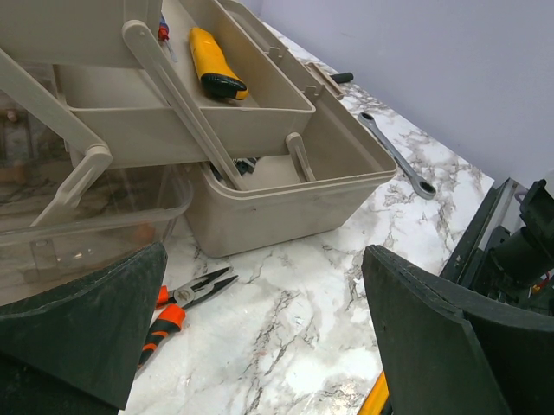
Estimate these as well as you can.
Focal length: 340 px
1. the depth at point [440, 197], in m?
approximately 0.573 m
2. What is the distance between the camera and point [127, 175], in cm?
approximately 35.5 cm
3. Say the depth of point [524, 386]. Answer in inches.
approximately 2.2 in
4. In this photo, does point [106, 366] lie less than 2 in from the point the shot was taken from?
no
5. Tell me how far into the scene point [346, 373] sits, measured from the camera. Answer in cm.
approximately 30.5 cm
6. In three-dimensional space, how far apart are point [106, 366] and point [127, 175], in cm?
approximately 29.0 cm
